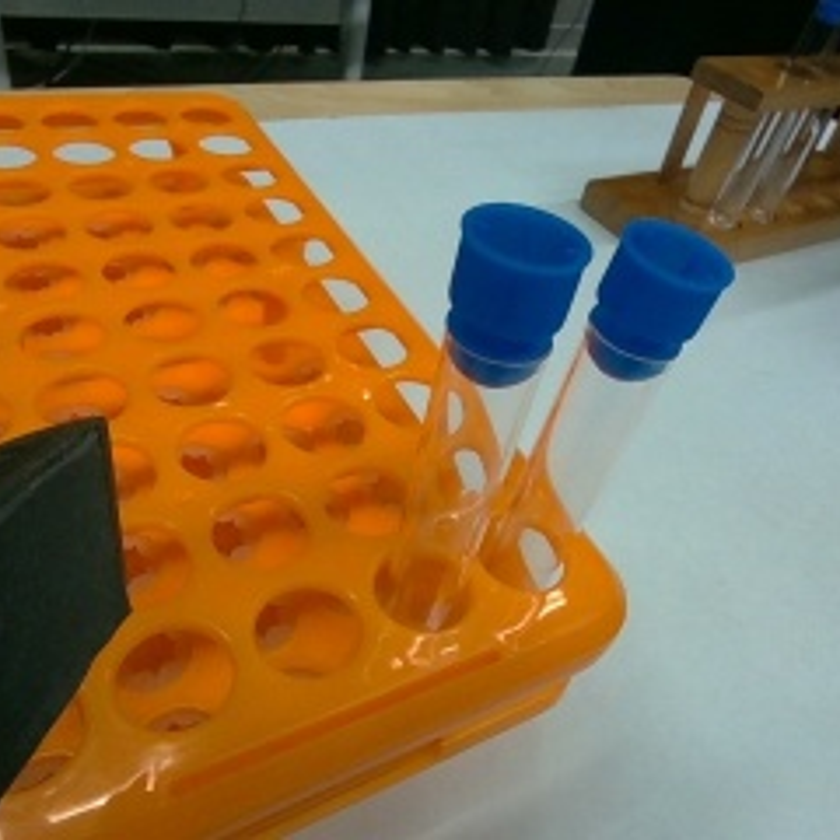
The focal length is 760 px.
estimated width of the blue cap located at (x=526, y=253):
1.4 cm
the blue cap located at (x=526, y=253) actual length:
2.3 cm
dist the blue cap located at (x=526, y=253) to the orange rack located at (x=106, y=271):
14.3 cm
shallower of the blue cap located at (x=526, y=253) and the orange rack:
the blue cap
